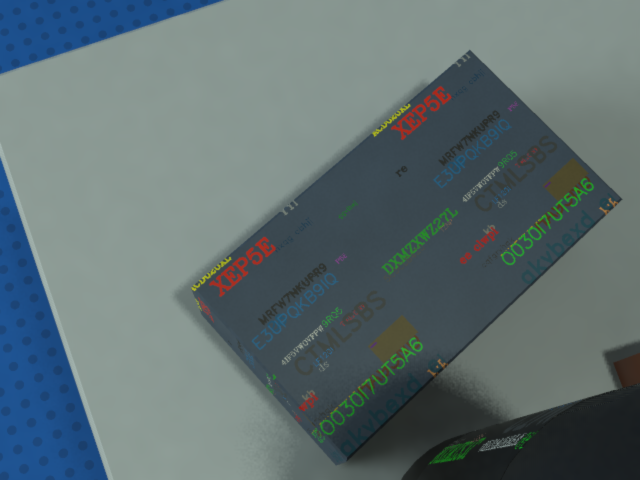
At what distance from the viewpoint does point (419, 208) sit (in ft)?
0.981

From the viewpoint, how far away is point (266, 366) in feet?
0.929

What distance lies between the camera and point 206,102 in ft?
1.174

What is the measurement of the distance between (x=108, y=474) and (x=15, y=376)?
750 mm

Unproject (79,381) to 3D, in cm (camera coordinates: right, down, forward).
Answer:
(-8.6, 5.0, 32.8)

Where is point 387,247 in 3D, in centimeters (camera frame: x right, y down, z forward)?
(2.2, 0.2, 29.5)

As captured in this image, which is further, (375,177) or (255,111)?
(255,111)

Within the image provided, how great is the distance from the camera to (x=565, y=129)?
362mm

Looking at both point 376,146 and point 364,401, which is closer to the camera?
point 364,401

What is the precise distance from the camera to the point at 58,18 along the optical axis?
1.135 metres

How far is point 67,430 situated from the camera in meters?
1.007

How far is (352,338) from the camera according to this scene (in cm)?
28.7

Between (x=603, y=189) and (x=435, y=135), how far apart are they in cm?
5.8

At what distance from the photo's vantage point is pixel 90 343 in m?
0.331

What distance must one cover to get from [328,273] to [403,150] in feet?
0.160

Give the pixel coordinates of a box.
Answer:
(402, 255)

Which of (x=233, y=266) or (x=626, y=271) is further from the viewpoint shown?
(x=626, y=271)

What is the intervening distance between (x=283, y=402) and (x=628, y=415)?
18.3cm
